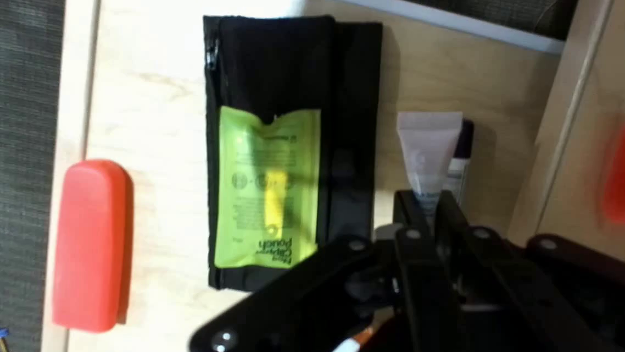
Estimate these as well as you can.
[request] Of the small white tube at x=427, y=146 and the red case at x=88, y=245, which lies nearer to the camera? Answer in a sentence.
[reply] Looking at the small white tube at x=427, y=146 and the red case at x=88, y=245, what sits nearer the lens is the small white tube.
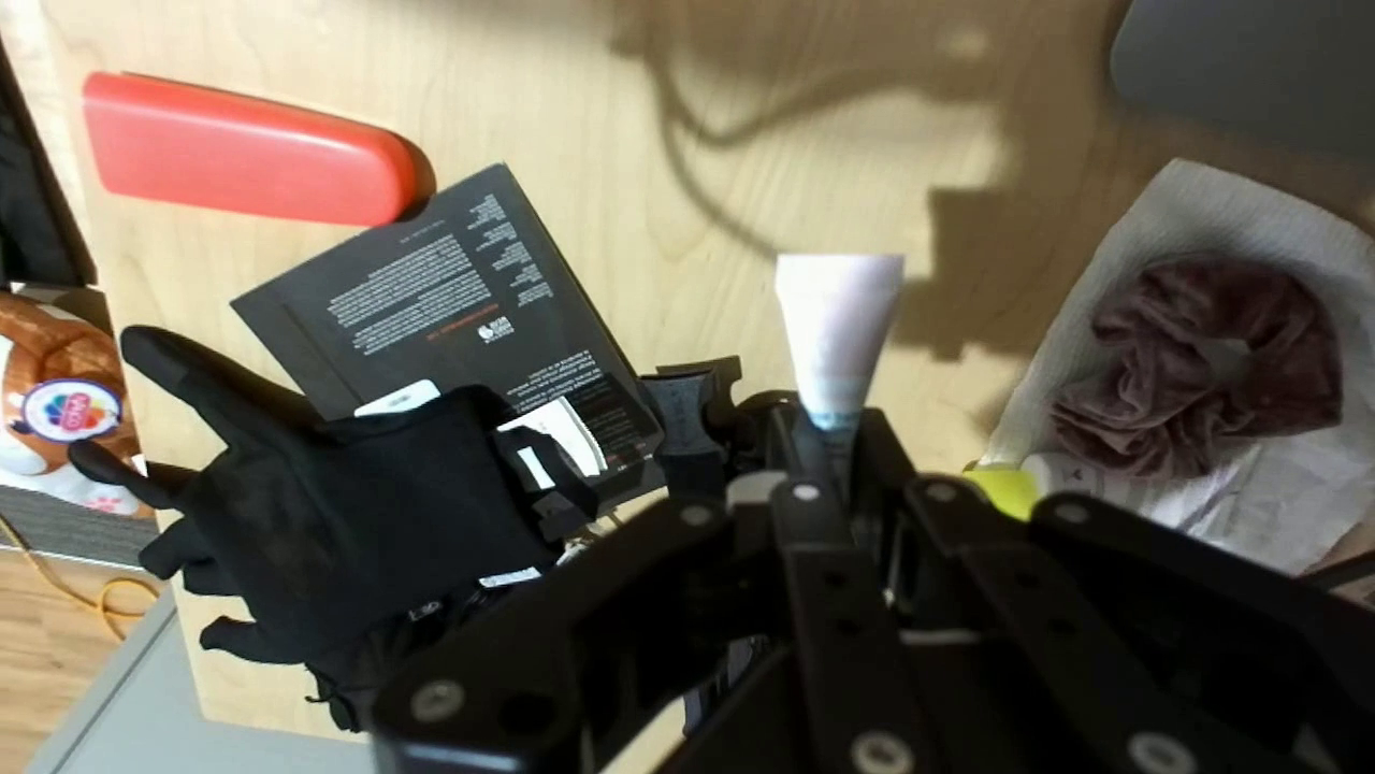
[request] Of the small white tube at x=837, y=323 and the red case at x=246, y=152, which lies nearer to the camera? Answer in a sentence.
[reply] Looking at the small white tube at x=837, y=323 and the red case at x=246, y=152, what sits nearer the lens is the small white tube.
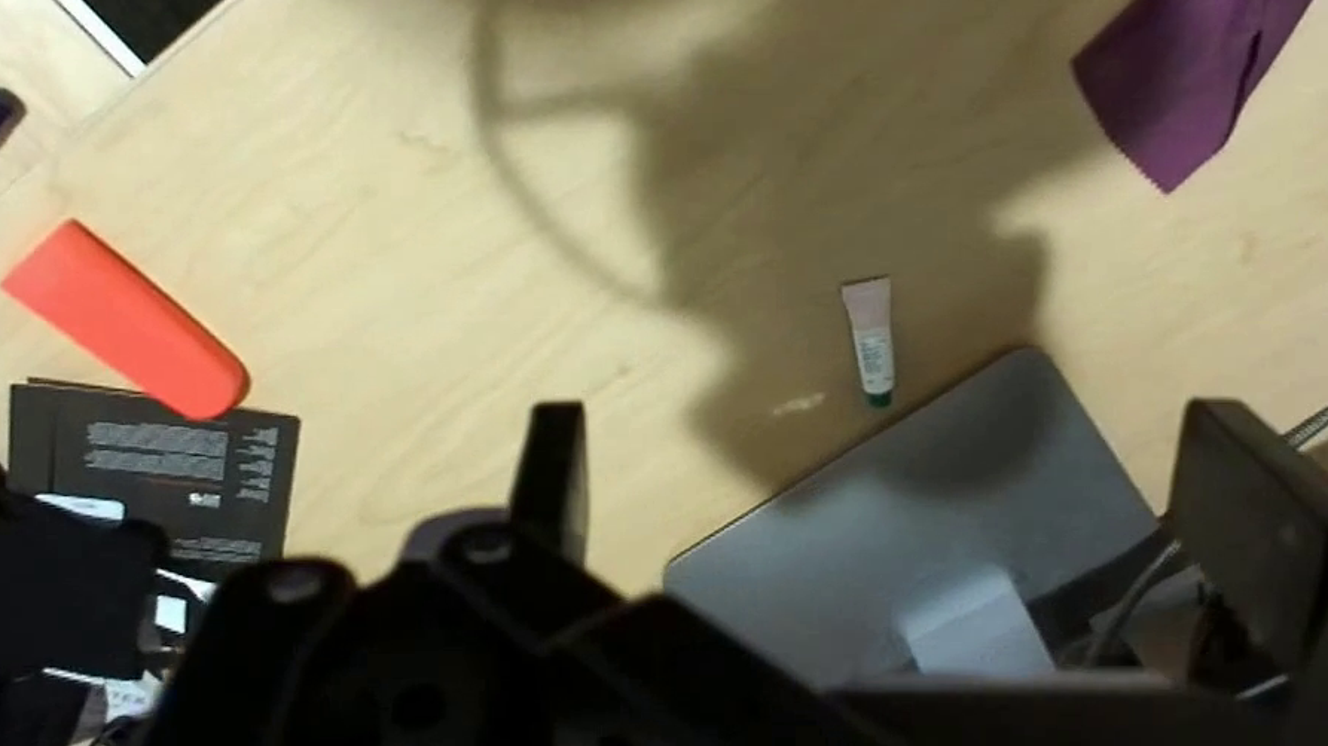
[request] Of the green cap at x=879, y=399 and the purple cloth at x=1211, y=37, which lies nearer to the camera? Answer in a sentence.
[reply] Looking at the green cap at x=879, y=399 and the purple cloth at x=1211, y=37, what sits nearer the lens is the purple cloth.
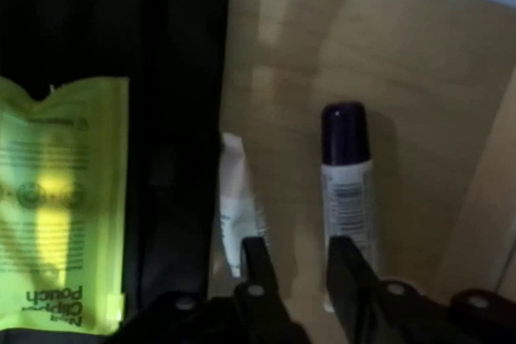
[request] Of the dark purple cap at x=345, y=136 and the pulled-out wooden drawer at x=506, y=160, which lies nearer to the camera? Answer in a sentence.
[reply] Looking at the dark purple cap at x=345, y=136 and the pulled-out wooden drawer at x=506, y=160, what sits nearer the lens is the pulled-out wooden drawer.
